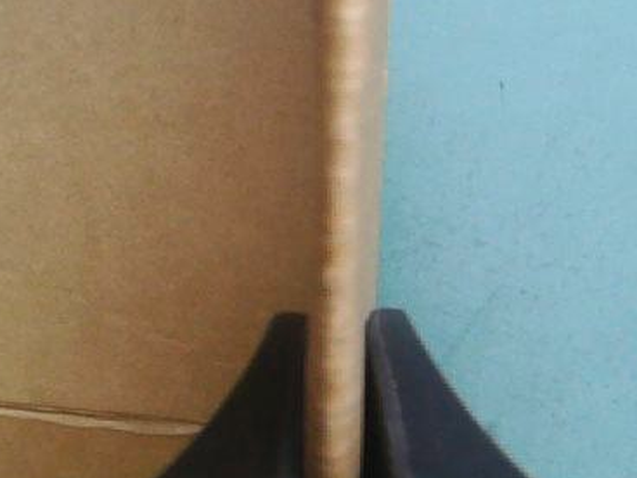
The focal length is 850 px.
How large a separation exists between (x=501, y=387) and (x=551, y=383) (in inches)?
0.80

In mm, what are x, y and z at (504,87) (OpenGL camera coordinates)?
(81, 66, -367)

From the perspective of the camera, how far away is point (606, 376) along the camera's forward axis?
0.353 metres

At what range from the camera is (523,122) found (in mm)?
365

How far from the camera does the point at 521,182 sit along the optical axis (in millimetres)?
363

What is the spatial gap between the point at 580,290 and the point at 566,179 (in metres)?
0.047

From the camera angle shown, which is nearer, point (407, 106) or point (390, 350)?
point (390, 350)

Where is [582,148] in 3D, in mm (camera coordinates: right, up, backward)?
(113, 39, -363)

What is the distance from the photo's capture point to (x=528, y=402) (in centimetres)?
35.4

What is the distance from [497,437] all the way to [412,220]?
9.2 cm

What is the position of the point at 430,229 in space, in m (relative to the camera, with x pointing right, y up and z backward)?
(0.047, 0.004, -0.362)

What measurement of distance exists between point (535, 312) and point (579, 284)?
2.2 cm

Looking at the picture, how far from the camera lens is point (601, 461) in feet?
1.148

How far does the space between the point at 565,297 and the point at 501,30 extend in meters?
0.118

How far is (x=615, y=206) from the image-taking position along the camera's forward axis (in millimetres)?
360

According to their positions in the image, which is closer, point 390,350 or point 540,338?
point 390,350

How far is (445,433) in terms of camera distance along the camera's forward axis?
8.9 cm

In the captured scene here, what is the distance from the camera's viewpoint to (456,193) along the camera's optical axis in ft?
1.191

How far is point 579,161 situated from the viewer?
0.363 m
